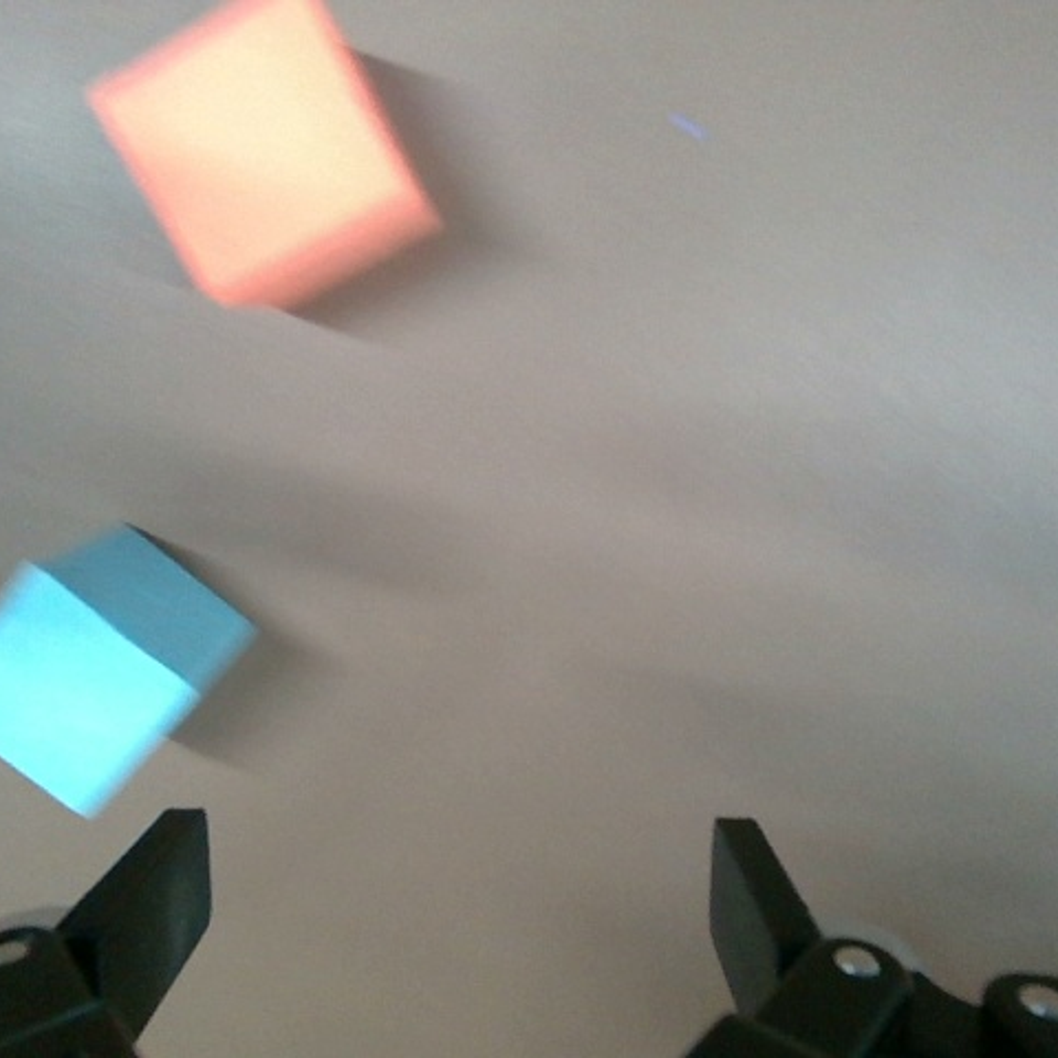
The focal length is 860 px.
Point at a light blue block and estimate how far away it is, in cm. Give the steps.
Pixel: (80, 673)
Edges: (6, 761), (173, 558)
Apparent size = sqrt((173 - 6)**2 + (761 - 558)**2) = 263 px
Real size ~ 8.3 cm
Depth = focal length * real size / apparent size = 860 * 8.3 / 263 = 27.1 cm
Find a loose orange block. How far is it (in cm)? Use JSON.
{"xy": [256, 150], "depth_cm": 22.0}
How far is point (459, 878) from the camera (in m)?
0.341
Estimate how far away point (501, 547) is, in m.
0.307
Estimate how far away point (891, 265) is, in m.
0.280
